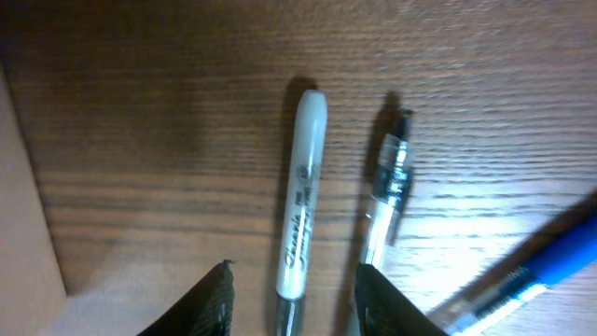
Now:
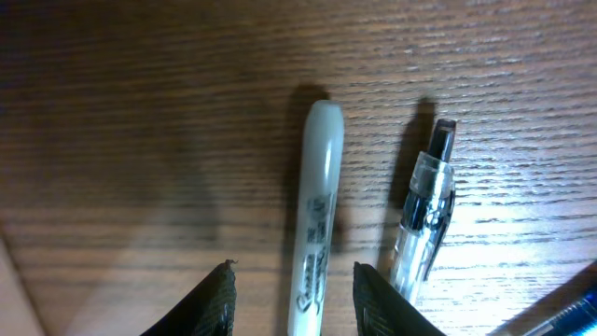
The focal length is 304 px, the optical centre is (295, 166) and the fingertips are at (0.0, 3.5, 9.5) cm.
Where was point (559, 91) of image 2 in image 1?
[494, 92]
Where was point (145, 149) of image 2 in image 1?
[168, 125]
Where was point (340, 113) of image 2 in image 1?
[325, 100]
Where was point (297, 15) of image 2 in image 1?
[294, 23]
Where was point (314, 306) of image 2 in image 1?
[299, 262]
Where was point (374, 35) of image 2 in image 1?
[353, 41]
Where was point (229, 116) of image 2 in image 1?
[238, 100]
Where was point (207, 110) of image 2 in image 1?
[221, 94]
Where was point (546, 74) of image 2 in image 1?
[483, 77]
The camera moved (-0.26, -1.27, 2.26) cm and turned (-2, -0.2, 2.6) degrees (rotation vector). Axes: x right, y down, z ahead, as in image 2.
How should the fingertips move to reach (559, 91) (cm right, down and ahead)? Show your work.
Match in image 1: (494, 92)
Lens distortion: small
Corrected for the turn = (494, 92) rotated by (2, 0.2, -2.6) degrees = (494, 71)
Shift in x = 494 - 559 = -65 px
Pixels from centre = 494 - 295 = 199 px
Depth = (focal length × move right - pixels from centre × move ahead) / shift = (304 × (-0.26) - 199 × 2.26) / (-65) = (-79.04 - 449.74) / (-65) = -528.78 / (-65) = 8.1 cm
Right of the camera = (x - centre x) × depth / focal length = (559 - 295) × 8.1 / 304 = 7.0 cm
Down from the camera = (y - centre y) × depth / focal length = (91 - 166) × 8.1 / 304 = -2.0 cm
Offset = (right, down, depth) - fingertips = (7.0, -2.0, 8.1) - (0.0, 3.5, 9.5) = (7.0, -5.5, -1.4) cm
Would the fingertips close on that exact spot? no
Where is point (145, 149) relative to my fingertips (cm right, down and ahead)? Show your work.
Match in image 1: (168, 125)
Lens distortion: small
Corrected for the turn = (168, 125) rotated by (2, 0.2, -2.6) degrees = (167, 120)
Shift in y = 120 - 149 = -29 px
Pixels from centre = 120 - 166 = -46 px
Depth = (focal length × move down - pixels from centre × move ahead) / shift = (304 × (-1.27) - (-46) × 2.26) / (-29) = (-386.08 - (-103.96)) / (-29) = -282.12 / (-29) = 9.7 cm
Right of the camera = (x - centre x) × depth / focal length = (145 - 295) × 9.7 / 304 = -4.8 cm
Down from the camera = (y - centre y) × depth / focal length = (149 - 166) × 9.7 / 304 = -0.5 cm
Offset = (right, down, depth) - fingertips = (-4.8, -0.5, 9.7) - (0.0, 3.5, 9.5) = (-4.8, -4.0, 0.2) cm
Would the fingertips close on that exact spot? no
